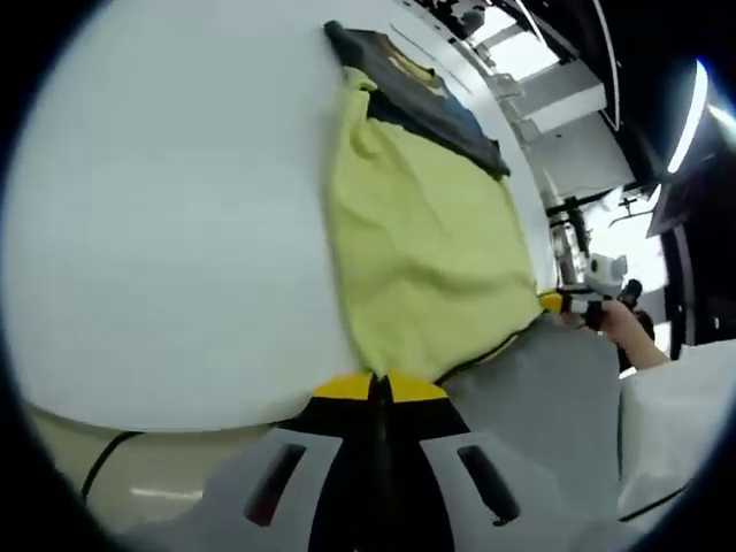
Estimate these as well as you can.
Less than 38 cm from the camera: is that where point (514,176) is? Write 1 for yes and 0 for no.
Answer: 0
How far is point (237,300) to point (418,155)? Report lengths in centimetres.
Answer: about 18.2 cm
Which is closest to the camera between point (237,300) and point (562,190)?
Answer: point (237,300)
Which is nearer in depth, point (469,105) or point (240,86)?
Answer: point (240,86)
Could you check if point (459,345) is closer to the camera than 40 cm? Write 1 for yes and 0 for no.
Answer: 1
how far away is point (418,155) from the camera in this shot
Report lengths in centimetres.
Answer: about 19.6 cm
